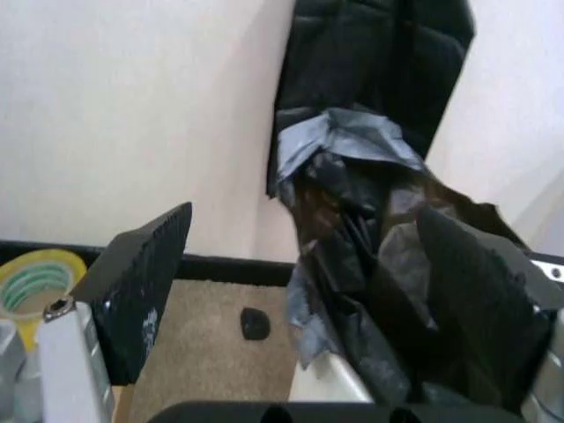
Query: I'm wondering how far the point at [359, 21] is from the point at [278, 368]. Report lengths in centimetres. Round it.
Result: 46 centimetres
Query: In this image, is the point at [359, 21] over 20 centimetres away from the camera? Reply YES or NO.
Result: YES
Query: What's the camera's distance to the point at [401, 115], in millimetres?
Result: 491 millimetres
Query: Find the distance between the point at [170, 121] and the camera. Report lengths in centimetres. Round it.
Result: 48 centimetres
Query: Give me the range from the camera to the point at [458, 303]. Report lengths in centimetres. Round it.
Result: 10 centimetres
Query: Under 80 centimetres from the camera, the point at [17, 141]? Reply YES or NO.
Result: YES
